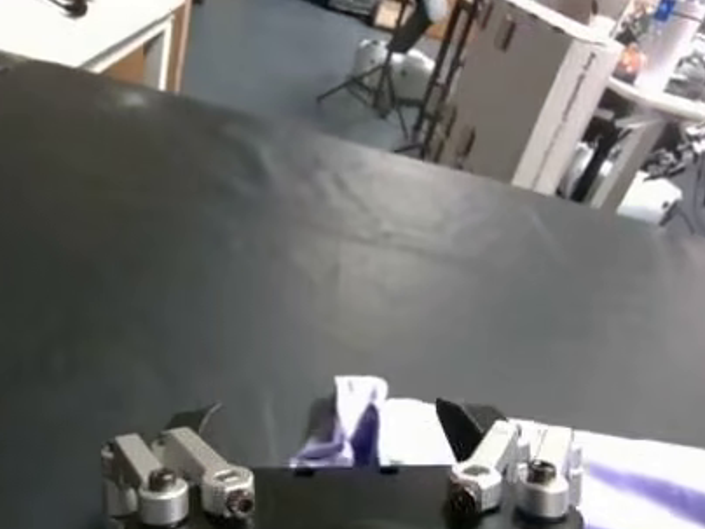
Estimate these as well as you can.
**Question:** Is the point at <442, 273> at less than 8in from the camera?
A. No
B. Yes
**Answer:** A.

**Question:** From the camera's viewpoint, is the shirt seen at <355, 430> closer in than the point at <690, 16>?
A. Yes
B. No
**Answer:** A.

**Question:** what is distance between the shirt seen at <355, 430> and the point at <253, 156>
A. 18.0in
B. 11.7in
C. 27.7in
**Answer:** B.

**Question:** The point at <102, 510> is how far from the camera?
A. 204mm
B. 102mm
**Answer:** A.

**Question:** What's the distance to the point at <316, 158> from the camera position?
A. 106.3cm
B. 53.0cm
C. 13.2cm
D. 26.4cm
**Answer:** B.

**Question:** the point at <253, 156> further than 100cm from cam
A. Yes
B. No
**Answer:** B.

